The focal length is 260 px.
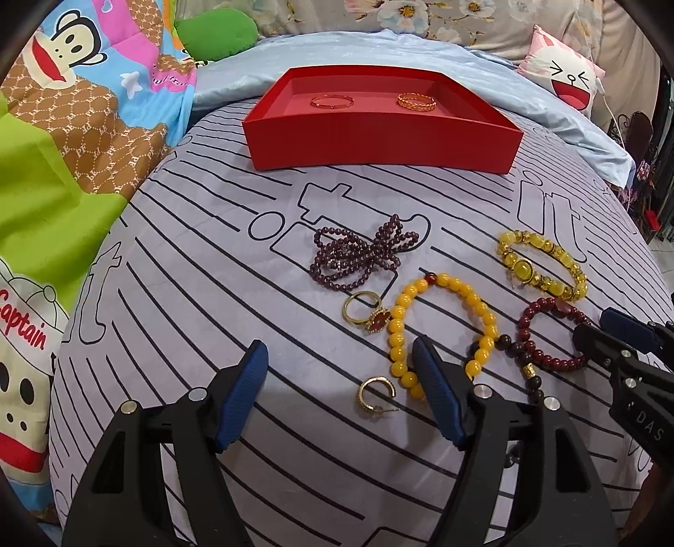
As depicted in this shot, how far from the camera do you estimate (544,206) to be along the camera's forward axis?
179mm

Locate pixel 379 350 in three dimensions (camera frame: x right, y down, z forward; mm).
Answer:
(21, 38, 122)

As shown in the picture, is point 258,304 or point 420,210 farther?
point 420,210

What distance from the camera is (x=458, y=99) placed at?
0.262 metres

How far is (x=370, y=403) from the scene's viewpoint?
10.7 centimetres

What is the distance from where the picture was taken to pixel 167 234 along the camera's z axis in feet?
0.563

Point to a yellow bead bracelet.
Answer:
(442,328)

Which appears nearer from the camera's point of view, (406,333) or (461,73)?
(406,333)

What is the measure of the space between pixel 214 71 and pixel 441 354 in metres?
0.682

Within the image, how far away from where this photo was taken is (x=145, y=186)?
218 millimetres

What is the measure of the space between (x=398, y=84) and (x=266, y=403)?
17.18 inches

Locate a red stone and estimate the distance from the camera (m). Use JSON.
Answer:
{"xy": [364, 316], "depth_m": 0.132}

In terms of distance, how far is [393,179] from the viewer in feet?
0.635

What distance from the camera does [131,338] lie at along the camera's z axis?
0.123 meters

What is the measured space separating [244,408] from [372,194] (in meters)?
0.160

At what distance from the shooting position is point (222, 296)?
140 mm

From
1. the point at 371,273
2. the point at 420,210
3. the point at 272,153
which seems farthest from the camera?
the point at 272,153

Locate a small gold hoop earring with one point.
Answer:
(376, 396)

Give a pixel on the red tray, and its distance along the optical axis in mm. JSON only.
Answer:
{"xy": [379, 142], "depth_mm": 186}

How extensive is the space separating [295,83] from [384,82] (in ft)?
0.454

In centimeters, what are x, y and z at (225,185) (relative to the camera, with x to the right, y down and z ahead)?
(-9.7, -7.7, 20.2)

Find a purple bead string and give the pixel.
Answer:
(362, 256)
